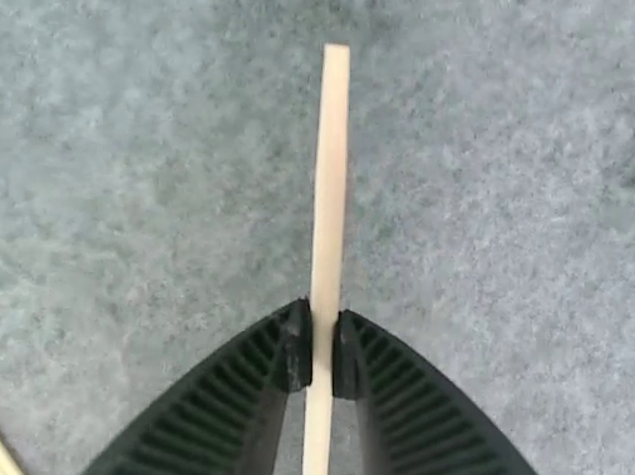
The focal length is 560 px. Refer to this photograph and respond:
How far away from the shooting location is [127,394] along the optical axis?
29.3cm

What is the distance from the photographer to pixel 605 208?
25.0 cm

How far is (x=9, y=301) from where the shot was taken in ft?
0.966

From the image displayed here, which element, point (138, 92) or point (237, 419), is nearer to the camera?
point (237, 419)

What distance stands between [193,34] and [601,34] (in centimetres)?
18.2

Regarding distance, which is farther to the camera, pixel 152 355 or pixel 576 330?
pixel 152 355

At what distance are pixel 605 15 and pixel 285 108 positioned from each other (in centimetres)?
14.8

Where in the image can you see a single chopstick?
(331, 181)

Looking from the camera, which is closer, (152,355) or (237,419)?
(237,419)

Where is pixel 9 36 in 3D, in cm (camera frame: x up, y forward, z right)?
(9.3, 27.3, -14.2)

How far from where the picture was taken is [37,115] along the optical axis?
0.276 m

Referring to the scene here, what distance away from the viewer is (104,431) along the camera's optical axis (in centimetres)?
29.9

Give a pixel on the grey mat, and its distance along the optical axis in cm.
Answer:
(551, 118), 24.8 cm

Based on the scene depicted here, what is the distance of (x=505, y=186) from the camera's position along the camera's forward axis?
25.5cm

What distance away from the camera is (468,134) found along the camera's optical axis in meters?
0.254

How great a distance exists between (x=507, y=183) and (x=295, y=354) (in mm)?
172

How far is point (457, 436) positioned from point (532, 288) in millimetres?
188

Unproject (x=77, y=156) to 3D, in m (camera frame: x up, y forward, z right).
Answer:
(0.038, 0.277, -0.112)

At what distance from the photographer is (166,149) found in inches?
10.62
